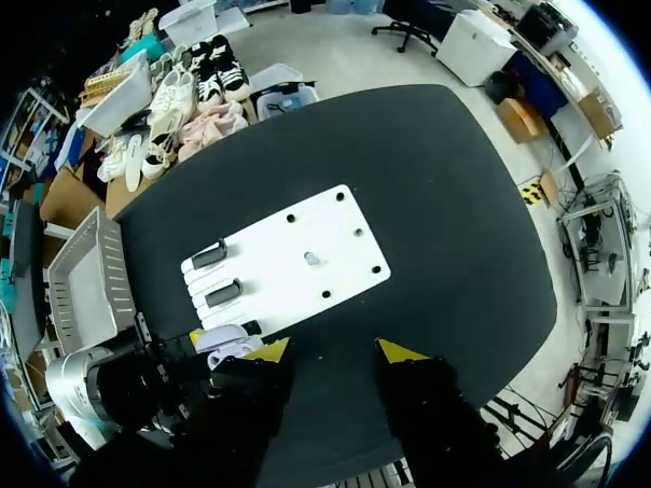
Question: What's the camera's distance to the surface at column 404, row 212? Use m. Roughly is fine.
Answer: It's 0.35 meters away.

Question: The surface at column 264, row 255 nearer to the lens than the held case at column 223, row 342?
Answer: No.

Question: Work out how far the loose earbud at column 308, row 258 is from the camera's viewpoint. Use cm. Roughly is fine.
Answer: 30 centimeters, roughly.

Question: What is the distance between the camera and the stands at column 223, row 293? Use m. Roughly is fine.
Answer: I'd say 0.29 meters.

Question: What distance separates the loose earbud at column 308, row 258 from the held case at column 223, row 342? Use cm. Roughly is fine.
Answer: Best guess: 16 centimeters.

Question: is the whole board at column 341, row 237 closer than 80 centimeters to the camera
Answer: Yes.

